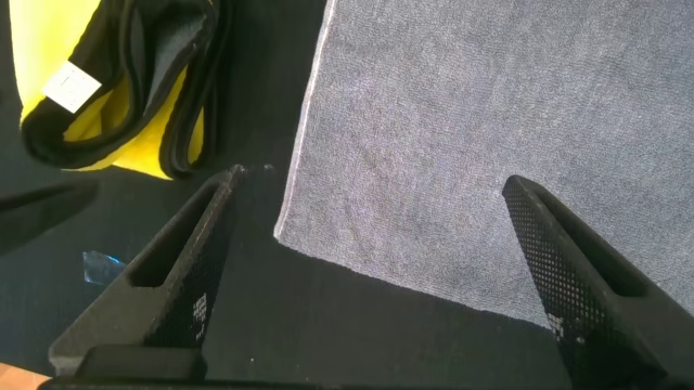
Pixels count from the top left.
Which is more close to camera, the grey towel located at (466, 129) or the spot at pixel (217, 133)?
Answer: The grey towel located at (466, 129), it seems.
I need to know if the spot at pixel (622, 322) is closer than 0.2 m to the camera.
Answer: Yes
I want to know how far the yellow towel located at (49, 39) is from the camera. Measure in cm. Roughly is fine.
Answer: That's 23 cm.
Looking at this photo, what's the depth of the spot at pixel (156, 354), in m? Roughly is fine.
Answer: The depth is 0.06 m.
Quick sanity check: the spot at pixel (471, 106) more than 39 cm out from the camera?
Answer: No
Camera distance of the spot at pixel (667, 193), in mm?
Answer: Approximately 216 mm.
